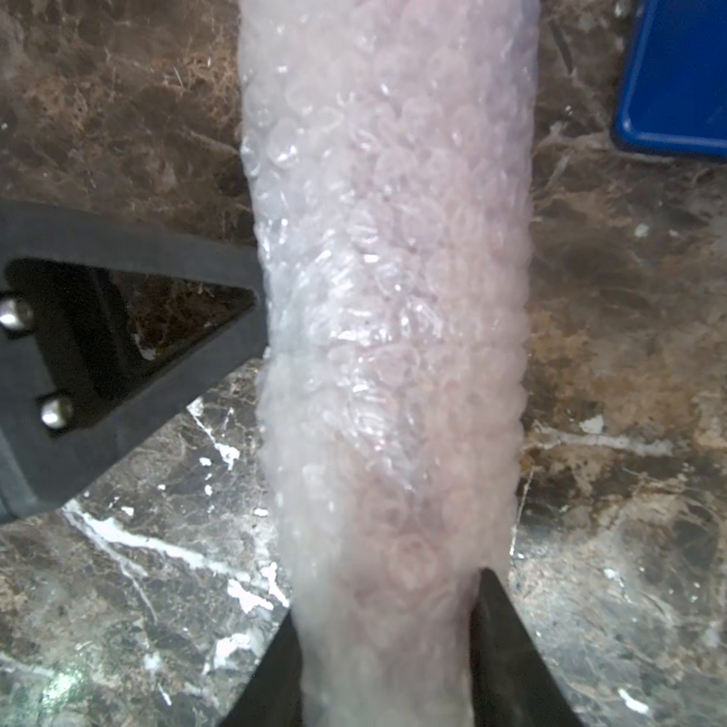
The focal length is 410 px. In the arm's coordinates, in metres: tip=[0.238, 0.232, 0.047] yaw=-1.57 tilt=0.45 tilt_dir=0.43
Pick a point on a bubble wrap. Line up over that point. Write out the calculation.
Bubble wrap: pixel (389, 89)
Spot straight below the gripper: (431, 508)
Offset right in the picture ≈ -0.002 m
Offset up in the picture ≈ 0.101 m
Picture right, in the arm's axes = (cos(yaw), sin(yaw)) = (cos(-1.57), sin(-1.57)) = (0.001, -1.000)
Picture up, in the arm's axes = (-sin(yaw), cos(yaw)) = (1.000, 0.001)
Move = offset right · picture right + offset up · picture up = -0.002 · (0.001, -1.000) + 0.101 · (1.000, 0.001) = (0.101, 0.002) m
Target = tip + move = (0.238, 0.232) + (0.101, 0.002) = (0.339, 0.234) m
Distance to move = √(0.101² + 0.002²) = 0.101 m
Lined up to begin with (within 0.02 m)? 0.101 ≥ 0.02, so no
